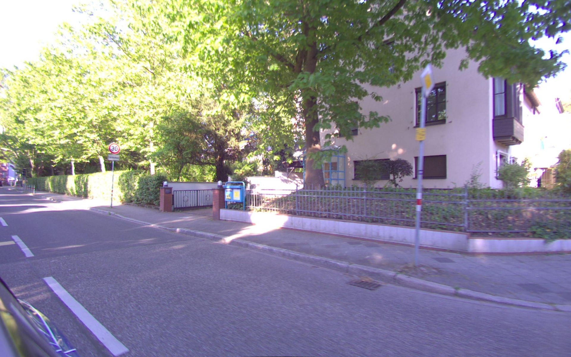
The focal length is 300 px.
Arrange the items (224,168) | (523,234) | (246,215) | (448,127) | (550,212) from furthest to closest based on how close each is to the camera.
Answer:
(224,168), (448,127), (246,215), (550,212), (523,234)

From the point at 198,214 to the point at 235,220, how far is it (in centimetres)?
343

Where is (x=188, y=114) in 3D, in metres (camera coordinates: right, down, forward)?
(-4.93, -3.28, 15.81)

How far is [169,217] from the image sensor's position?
12.6 metres

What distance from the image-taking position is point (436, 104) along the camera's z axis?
538 inches

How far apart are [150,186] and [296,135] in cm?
794

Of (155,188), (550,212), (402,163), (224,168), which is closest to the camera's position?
(550,212)

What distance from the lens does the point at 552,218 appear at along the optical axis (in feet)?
21.1

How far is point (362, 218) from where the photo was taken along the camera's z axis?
7.57m

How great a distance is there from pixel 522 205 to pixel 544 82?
2769 mm

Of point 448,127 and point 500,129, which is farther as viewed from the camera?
point 448,127

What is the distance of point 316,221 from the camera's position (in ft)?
26.8

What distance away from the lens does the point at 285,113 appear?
9.70 m

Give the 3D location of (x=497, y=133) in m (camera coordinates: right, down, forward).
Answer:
(8.87, -1.76, 12.17)

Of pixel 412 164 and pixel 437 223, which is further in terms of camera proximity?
pixel 412 164

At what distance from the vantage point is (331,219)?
309 inches

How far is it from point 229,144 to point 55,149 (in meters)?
30.8

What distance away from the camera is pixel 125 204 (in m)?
18.0

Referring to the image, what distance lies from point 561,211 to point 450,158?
20.9 ft

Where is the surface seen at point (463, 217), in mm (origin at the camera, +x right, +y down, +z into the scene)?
(4096, 861, 6659)

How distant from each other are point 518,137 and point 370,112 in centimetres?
933

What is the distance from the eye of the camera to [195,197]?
16170 mm
